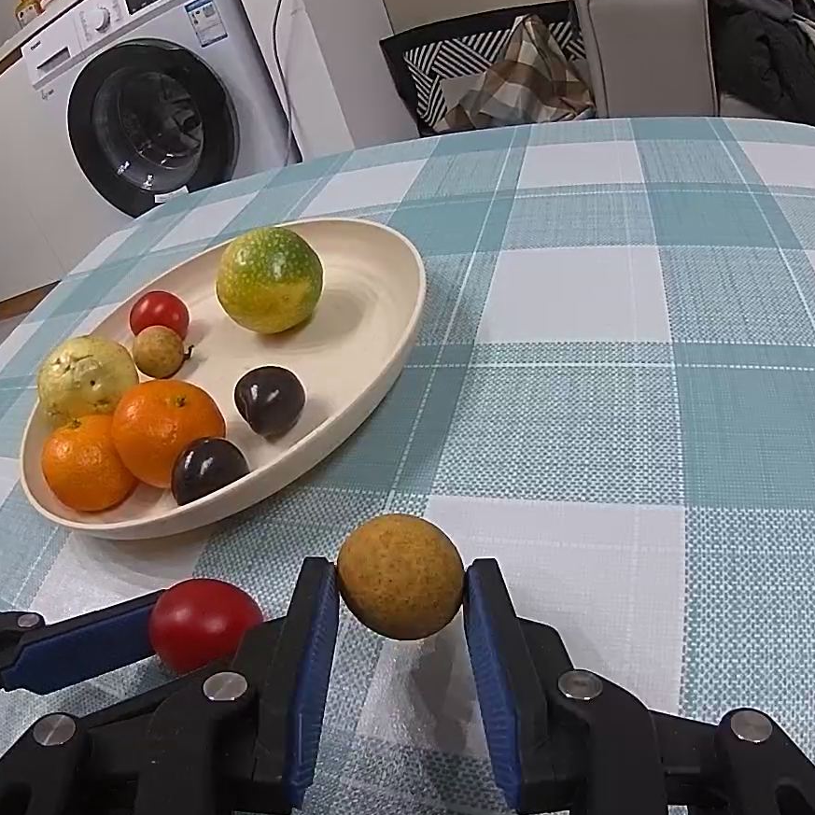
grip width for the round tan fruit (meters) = 0.026
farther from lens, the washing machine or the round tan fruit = washing machine
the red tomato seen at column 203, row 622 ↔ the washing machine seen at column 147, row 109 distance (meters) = 1.594
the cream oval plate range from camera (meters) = 0.176
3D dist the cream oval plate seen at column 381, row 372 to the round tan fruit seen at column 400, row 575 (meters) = 0.080
